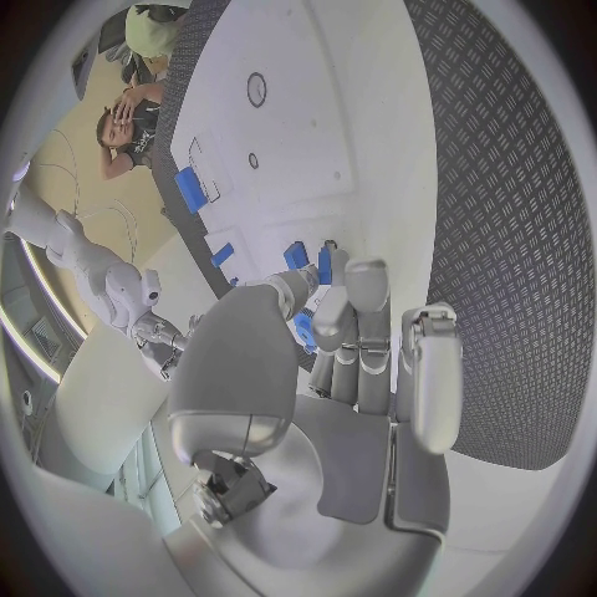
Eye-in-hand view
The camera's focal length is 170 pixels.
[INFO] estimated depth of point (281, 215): 0.15 m
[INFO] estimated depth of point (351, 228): 0.12 m
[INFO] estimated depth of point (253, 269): 0.25 m
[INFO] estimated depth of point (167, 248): 1.17 m
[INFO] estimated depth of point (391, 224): 0.10 m
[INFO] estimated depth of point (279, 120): 0.10 m
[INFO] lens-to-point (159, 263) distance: 1.12 m
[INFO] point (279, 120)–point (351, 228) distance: 0.08 m
